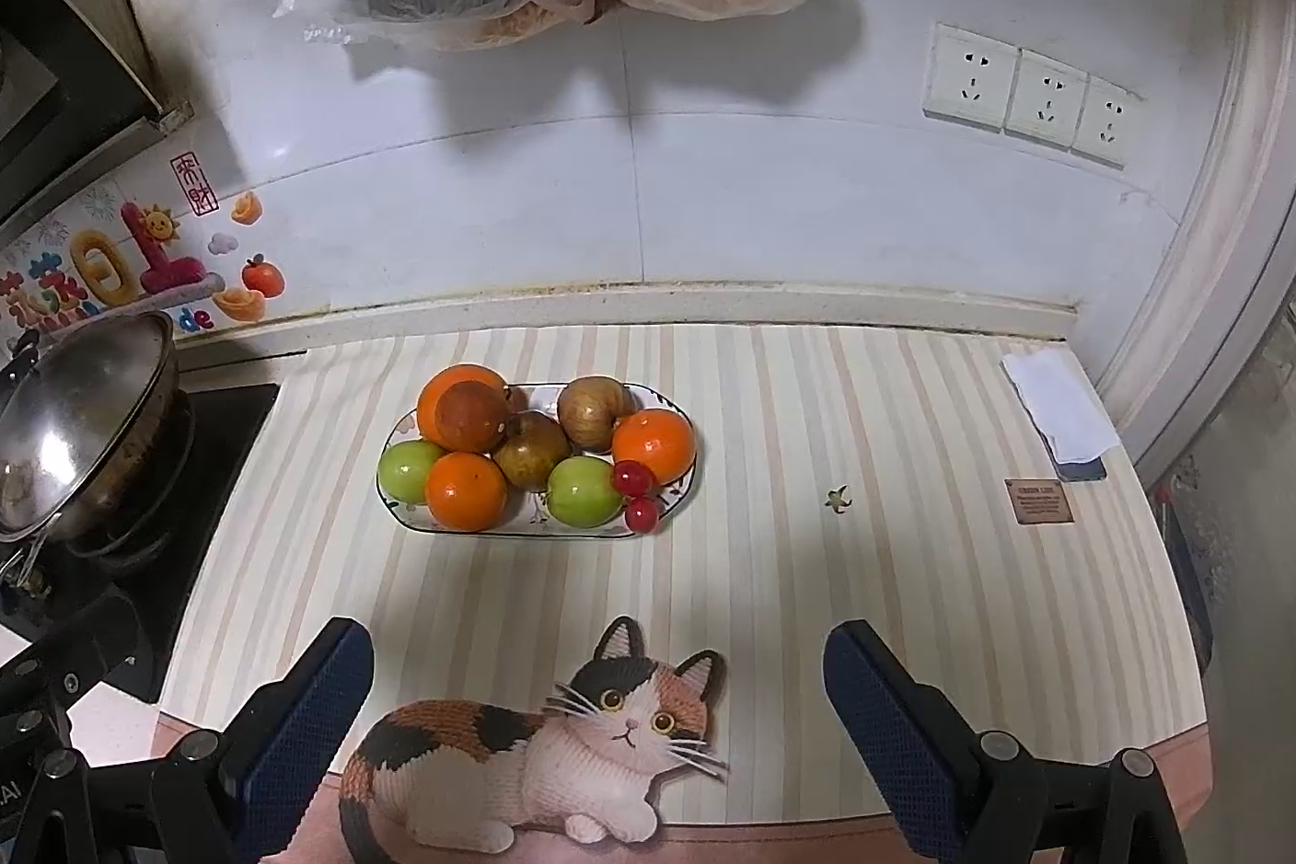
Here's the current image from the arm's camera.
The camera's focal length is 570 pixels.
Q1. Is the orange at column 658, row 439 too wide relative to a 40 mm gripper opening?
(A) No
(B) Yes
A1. B

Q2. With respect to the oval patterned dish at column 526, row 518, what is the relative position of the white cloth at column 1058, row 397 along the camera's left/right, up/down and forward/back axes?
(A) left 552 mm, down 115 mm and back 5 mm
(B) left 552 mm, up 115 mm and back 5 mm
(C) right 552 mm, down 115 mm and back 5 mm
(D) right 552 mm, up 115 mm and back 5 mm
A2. D

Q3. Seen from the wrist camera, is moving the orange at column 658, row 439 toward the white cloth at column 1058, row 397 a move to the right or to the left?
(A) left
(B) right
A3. B

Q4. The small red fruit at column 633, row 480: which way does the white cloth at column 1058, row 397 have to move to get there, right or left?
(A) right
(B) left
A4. B

